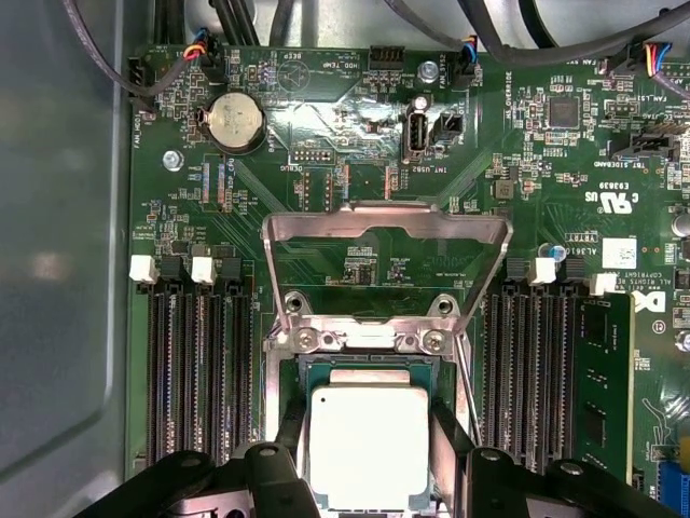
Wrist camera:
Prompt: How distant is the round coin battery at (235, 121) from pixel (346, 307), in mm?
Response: 78 millimetres

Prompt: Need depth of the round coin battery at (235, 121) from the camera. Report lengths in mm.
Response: 154 millimetres

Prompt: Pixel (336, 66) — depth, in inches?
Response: 6.3 inches

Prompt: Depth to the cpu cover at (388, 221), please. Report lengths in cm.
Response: 15.7 centimetres

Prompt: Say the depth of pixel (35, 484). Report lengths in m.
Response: 0.115 metres

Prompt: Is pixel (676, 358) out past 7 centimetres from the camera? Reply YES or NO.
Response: YES

